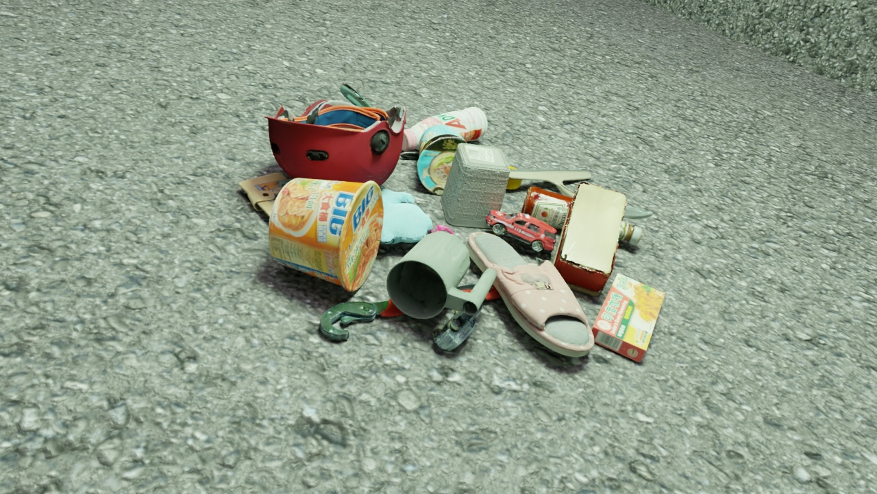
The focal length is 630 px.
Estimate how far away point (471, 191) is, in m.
1.003
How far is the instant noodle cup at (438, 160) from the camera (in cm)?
113.6
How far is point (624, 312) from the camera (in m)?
0.901
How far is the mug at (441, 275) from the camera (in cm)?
82.6
